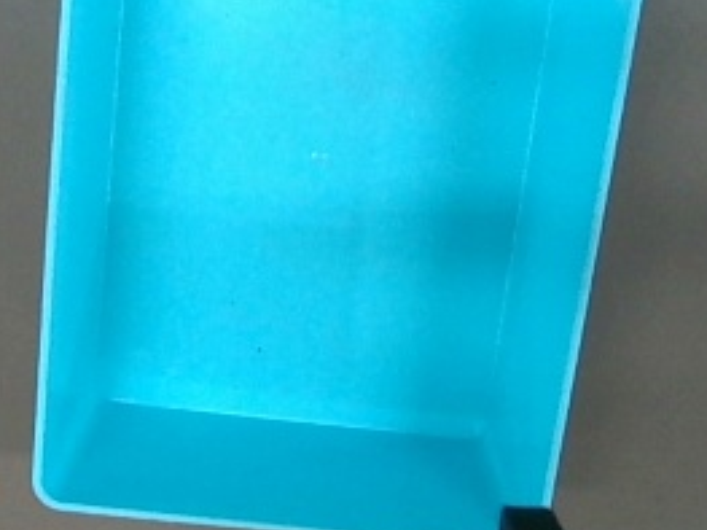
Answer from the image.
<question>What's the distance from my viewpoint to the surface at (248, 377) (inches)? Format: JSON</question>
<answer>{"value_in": 23.1}</answer>
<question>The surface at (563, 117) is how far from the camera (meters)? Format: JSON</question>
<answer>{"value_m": 0.512}</answer>
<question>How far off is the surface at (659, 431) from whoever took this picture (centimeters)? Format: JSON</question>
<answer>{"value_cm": 61.2}</answer>
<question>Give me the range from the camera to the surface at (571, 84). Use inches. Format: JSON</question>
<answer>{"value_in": 20.0}</answer>
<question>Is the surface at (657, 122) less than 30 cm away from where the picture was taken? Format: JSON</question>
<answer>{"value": false}</answer>
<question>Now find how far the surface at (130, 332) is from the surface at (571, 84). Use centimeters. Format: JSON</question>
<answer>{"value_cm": 26.8}</answer>
